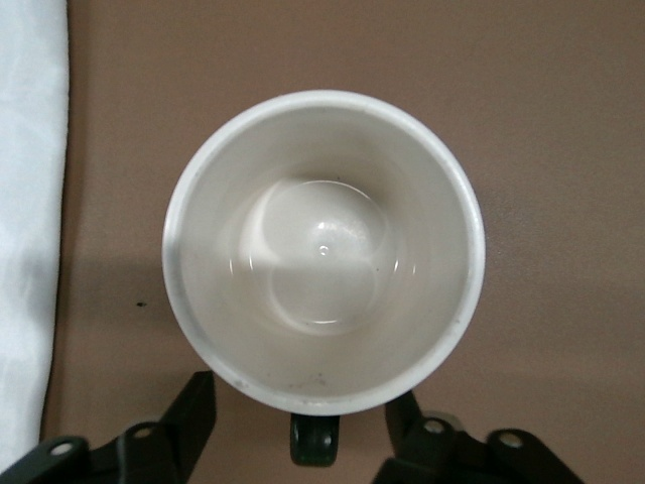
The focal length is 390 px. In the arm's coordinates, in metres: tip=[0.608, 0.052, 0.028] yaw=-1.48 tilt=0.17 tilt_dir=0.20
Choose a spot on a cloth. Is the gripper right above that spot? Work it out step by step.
Cloth: pixel (34, 70)
Spot straight below the gripper: (299, 385)
Gap right in the image ≈ -0.142 m
Gap up in the image ≈ 0.157 m
Image right, in the arm's axes = (cos(yaw), sin(yaw)) = (cos(-1.48), sin(-1.48)) = (0.091, -0.996)
Image up, in the arm's axes = (-sin(yaw), cos(yaw)) = (0.996, 0.091)
Move = gap right · image right + gap up · image up = -0.142 · (0.091, -0.996) + 0.157 · (0.996, 0.091) = (0.143, 0.156) m
New position = tip + move = (0.608, 0.052) + (0.143, 0.156) = (0.751, 0.208) m
Length of the move = √(0.143² + 0.156²) = 0.212 m
Lined up (within 0.02 m)? 0.212 ≥ 0.02, so no
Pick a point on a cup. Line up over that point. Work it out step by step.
Cup: pixel (324, 231)
Spot straight below the gripper: (299, 385)
Gap right in the image ≈ 0.011 m
Gap up in the image ≈ 0.067 m
Image right, in the arm's axes = (cos(yaw), sin(yaw)) = (cos(-1.48), sin(-1.48)) = (0.091, -0.996)
Image up, in the arm's axes = (-sin(yaw), cos(yaw)) = (0.996, 0.091)
Move = gap right · image right + gap up · image up = 0.011 · (0.091, -0.996) + 0.067 · (0.996, 0.091) = (0.068, -0.005) m
New position = tip + move = (0.608, 0.052) + (0.068, -0.005) = (0.676, 0.047) m
Length of the move = √(0.068² + (-0.005)²) = 0.068 m
Lined up already (within 0.02 m)? 0.068 ≥ 0.02, so no
